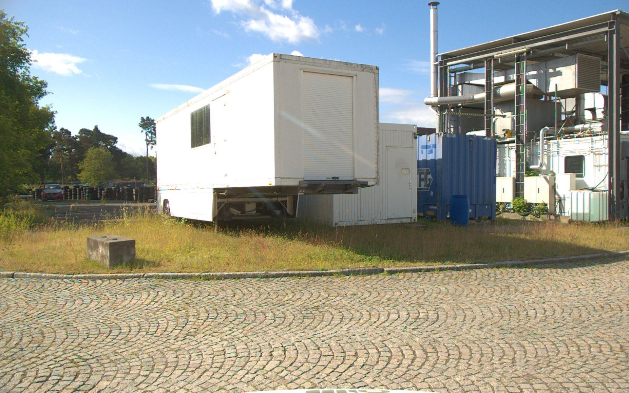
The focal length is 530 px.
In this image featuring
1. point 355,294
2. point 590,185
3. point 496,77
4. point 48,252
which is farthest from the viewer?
point 496,77

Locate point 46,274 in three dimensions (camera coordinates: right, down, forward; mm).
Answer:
(-4786, 1355, 9253)

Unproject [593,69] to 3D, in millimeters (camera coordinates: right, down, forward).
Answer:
(10553, -4535, 20407)

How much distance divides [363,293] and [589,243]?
22.5 feet

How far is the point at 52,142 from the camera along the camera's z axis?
35281 mm

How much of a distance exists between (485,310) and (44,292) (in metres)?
6.32

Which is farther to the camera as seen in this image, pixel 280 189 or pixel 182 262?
pixel 280 189

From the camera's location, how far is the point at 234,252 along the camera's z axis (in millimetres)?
10447

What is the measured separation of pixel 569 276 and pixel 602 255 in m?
2.66

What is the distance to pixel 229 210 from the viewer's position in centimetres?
1422

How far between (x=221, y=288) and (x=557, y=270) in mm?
5791

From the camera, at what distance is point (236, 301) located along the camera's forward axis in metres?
7.16

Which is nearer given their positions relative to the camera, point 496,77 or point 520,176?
point 520,176

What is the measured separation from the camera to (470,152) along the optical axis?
56.8 feet

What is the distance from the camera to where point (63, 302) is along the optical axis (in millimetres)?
7367

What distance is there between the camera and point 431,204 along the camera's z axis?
17130mm

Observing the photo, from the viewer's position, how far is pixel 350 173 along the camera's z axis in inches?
434

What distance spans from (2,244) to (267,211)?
21.5ft

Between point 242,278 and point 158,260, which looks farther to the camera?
point 158,260

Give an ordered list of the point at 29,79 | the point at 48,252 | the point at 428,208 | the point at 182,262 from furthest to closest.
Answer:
the point at 29,79 > the point at 428,208 > the point at 48,252 > the point at 182,262

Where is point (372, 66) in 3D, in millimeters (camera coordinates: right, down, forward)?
(1138, -2573, 11254)

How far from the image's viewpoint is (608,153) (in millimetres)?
18619

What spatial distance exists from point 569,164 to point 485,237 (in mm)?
9495
